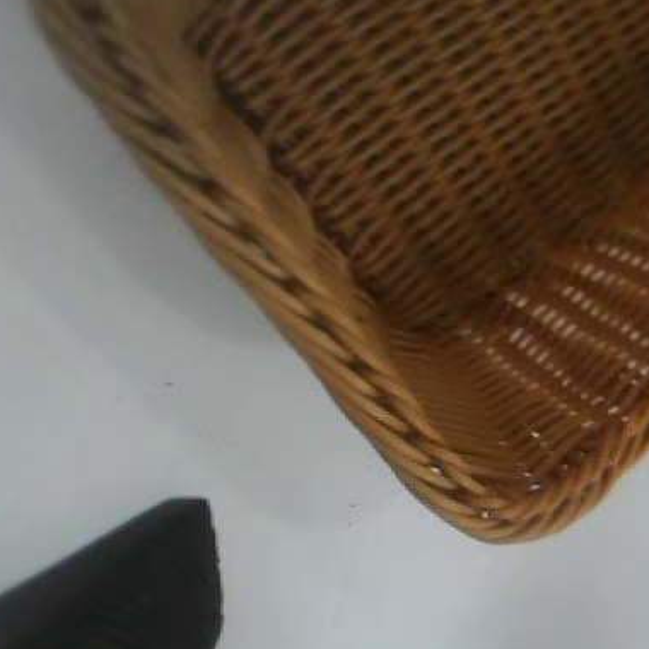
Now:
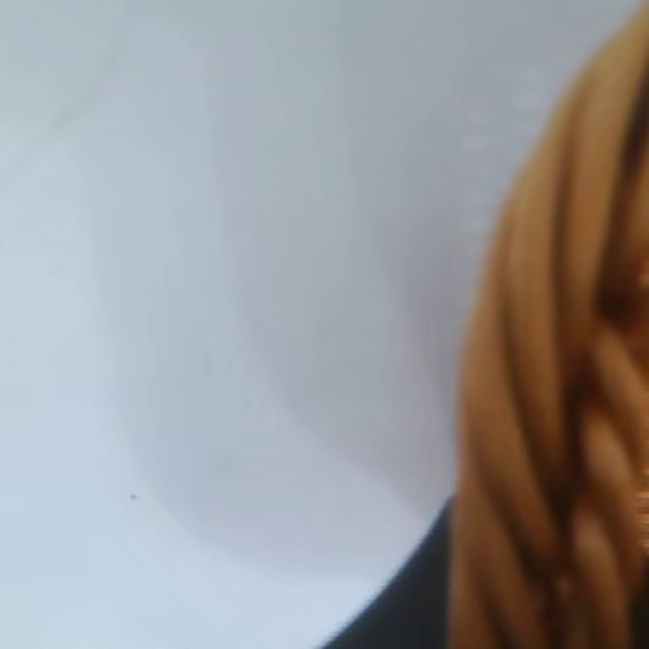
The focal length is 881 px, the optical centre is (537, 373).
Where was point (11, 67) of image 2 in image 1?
out of view
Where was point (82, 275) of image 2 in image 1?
[27, 84]
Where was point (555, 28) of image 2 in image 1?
out of view
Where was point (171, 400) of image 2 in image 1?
[111, 174]
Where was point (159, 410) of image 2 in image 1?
[104, 183]
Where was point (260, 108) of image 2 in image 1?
out of view
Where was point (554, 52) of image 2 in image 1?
out of view
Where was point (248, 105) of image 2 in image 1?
out of view
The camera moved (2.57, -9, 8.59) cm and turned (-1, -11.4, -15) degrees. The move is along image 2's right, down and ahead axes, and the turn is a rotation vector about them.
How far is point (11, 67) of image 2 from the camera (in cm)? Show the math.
Match in image 1: out of view, so can't triangulate
Depth ≈ 16.0 cm
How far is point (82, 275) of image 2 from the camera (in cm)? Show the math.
Match in image 1: (27, 84)
Lens distortion: small
Corrected for the turn = (27, 84) rotated by (1, 11.4, 15) degrees = (319, -1)
Shift in y = -1 − 275 = -276 px
Pixels from centre = -1 − 373 = -374 px
Depth = (focal length × move down − pixels from centre × move ahead) / shift = (881 × (-9) − (-374) × 8.59) / (-276) = (-7929 − (-3212.66)) / (-276) = -4716.34 / (-276) = 17.1 cm
